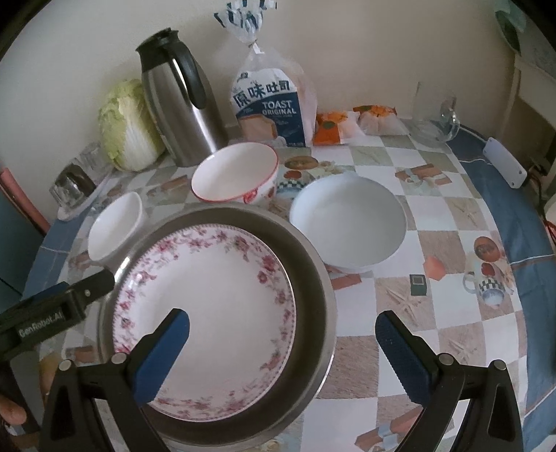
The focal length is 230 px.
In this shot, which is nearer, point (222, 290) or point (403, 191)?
point (222, 290)

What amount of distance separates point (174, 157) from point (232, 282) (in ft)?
1.059

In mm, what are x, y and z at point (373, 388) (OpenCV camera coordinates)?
(85, 143, 147)

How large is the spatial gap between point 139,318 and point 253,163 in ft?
0.787

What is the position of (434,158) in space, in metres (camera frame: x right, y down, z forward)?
(0.278, -0.127, 0.317)

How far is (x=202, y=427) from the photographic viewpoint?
0.341 feet

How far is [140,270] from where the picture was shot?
0.201 meters

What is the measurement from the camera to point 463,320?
0.161 meters

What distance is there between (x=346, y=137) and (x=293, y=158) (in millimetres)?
98

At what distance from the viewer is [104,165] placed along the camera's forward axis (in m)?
0.498

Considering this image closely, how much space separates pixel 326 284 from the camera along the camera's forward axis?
0.528ft

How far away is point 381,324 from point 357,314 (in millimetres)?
114

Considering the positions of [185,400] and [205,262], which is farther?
[205,262]

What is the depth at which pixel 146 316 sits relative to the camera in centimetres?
18.7

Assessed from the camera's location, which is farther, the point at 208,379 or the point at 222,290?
the point at 222,290

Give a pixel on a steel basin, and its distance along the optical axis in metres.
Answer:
(313, 279), 0.166 metres

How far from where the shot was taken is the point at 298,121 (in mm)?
331

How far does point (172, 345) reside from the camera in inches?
3.14
